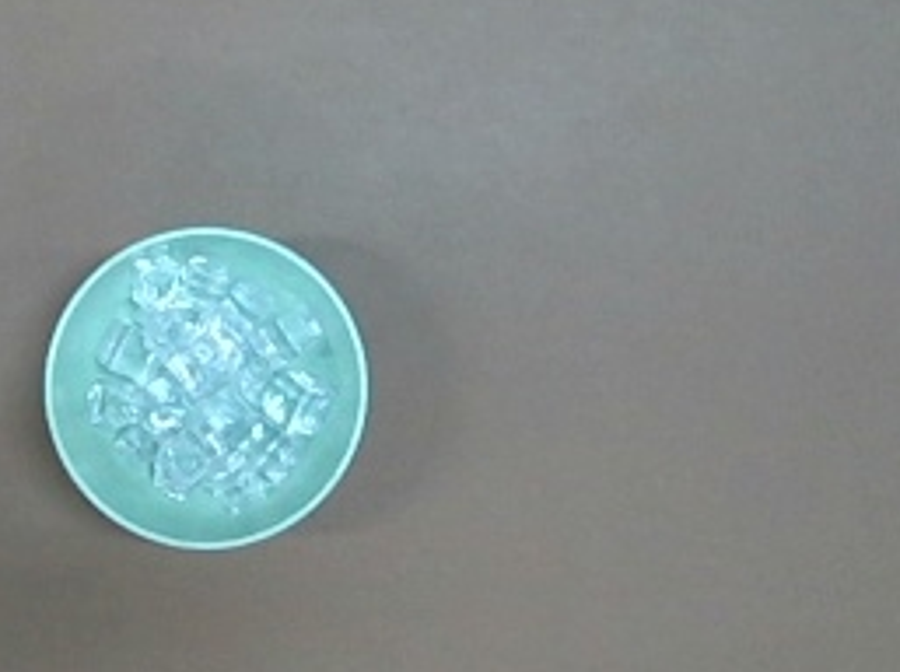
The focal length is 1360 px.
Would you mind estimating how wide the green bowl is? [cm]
13.6 centimeters
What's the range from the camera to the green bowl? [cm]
58.6 centimeters
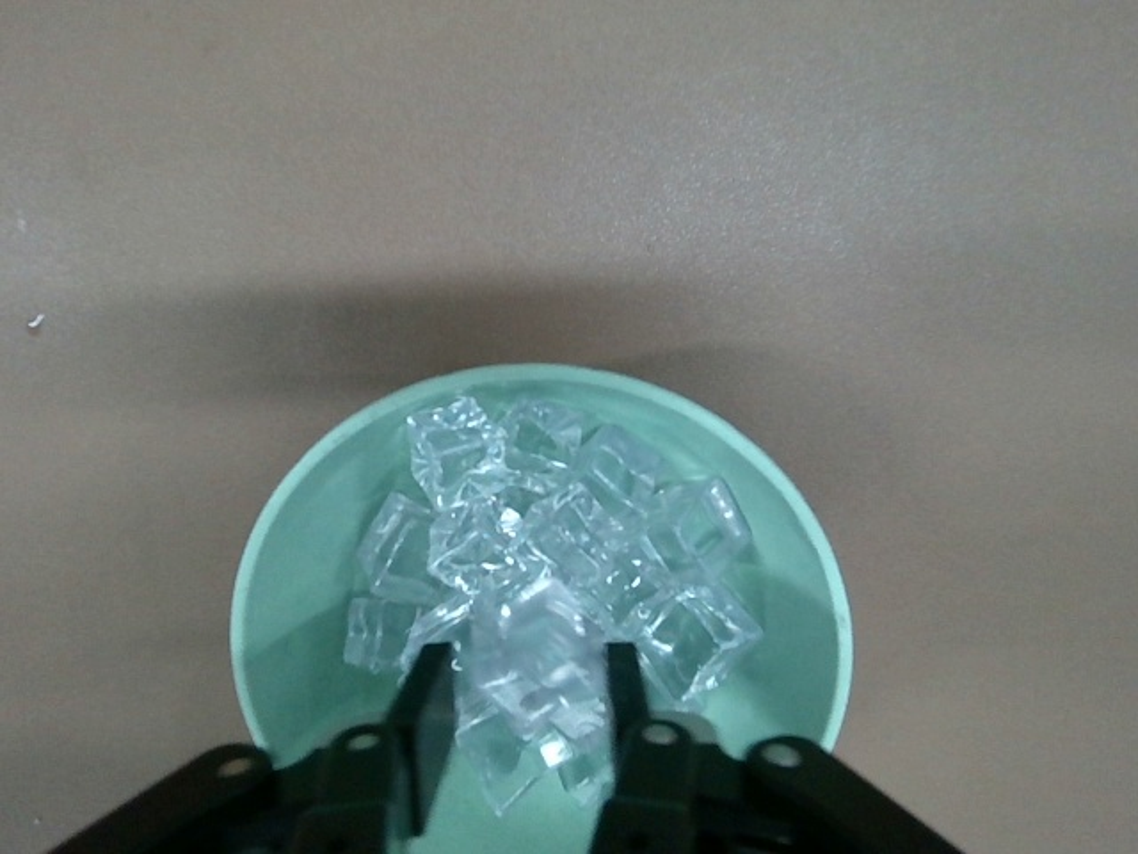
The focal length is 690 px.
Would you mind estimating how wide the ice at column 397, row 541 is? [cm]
1.8 centimeters
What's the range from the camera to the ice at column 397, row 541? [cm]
17.4 centimeters
